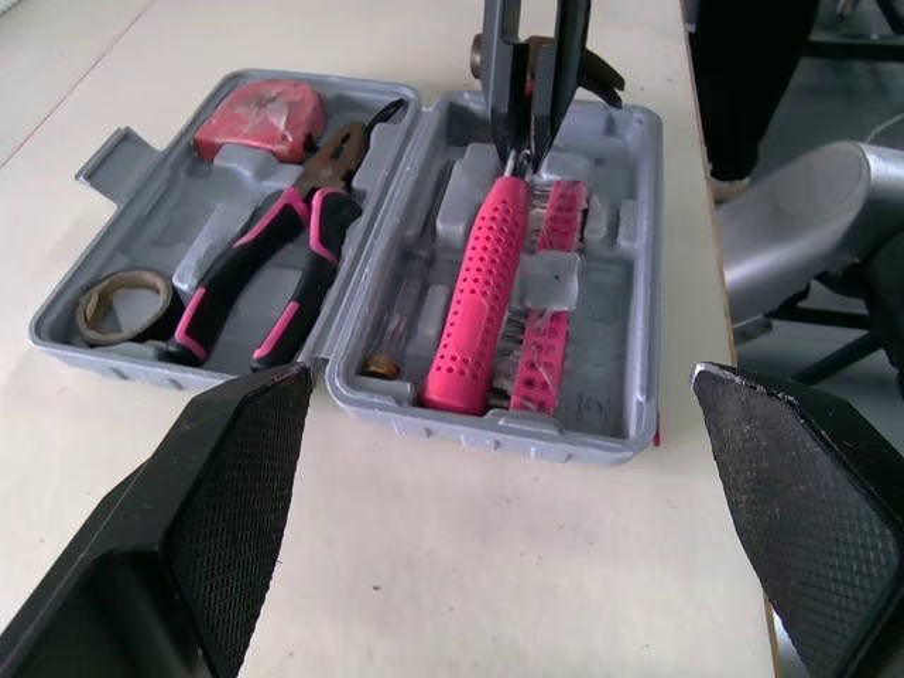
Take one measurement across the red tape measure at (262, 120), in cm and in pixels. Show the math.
Real span ≈ 6.4 cm
Endpoints: (206, 119), (326, 123)
Apparent span = √((326 - 206)² + (123 - 119)²) = 120 px
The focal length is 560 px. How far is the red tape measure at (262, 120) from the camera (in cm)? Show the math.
Distance from the camera = focal length · real span / apparent span = 560 · 6.4 / 120 = 29.9 cm
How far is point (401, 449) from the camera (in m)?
0.21
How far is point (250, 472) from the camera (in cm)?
7.3
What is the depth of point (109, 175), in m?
0.26
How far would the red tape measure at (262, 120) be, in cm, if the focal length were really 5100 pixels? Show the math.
Distance from the camera = focal length · real span / apparent span = 5100 · 6.4 / 120 = 272.0 cm
